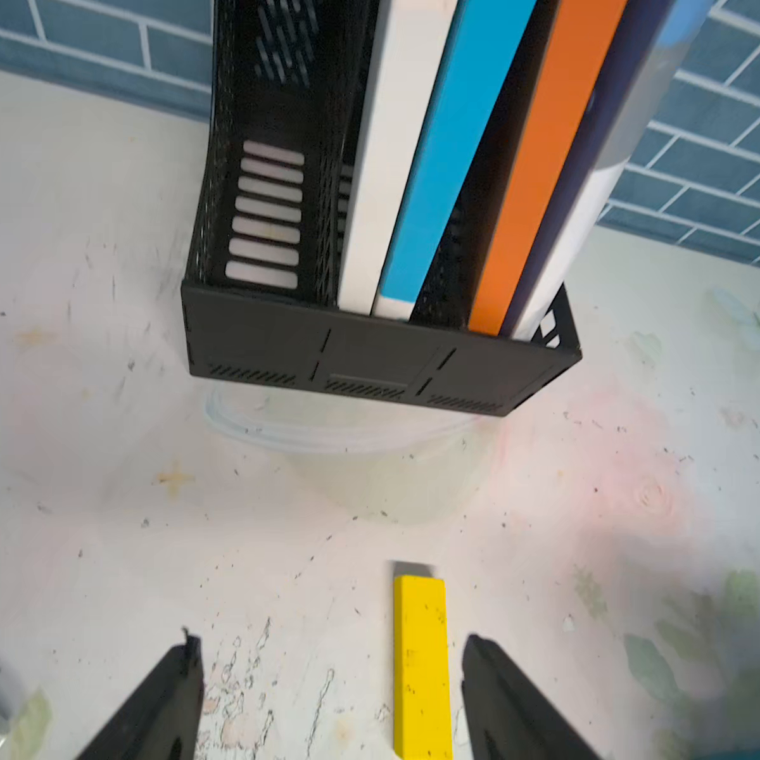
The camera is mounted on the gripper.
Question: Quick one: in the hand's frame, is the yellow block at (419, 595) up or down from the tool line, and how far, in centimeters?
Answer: Down 14 cm

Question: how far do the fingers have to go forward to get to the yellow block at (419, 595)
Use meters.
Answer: Approx. 0.12 m

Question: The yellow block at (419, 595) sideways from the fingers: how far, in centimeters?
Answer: Right 5 cm

